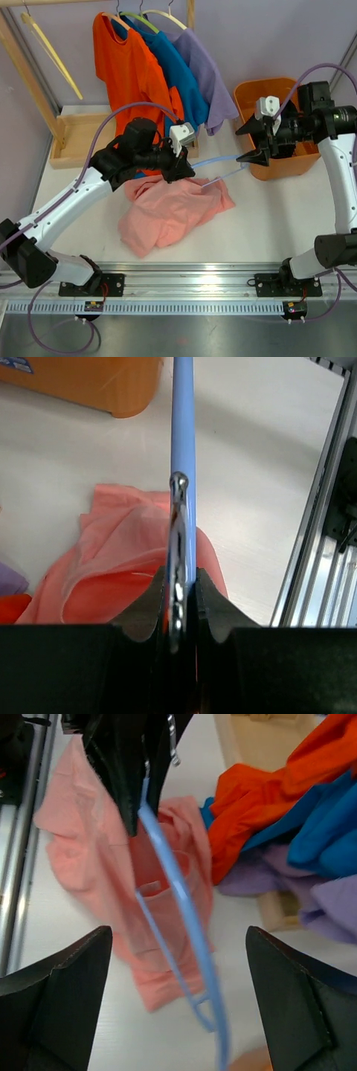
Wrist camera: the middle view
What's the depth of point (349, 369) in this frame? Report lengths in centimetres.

It's about 58.7 cm away.

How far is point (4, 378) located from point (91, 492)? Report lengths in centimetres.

I get 20.1 cm.

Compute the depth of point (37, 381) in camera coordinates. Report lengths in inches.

Approximately 16.1 in.

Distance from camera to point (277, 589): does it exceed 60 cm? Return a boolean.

false

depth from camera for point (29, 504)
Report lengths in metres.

0.410 m or so.

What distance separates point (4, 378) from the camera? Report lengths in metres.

0.420 m from the camera.

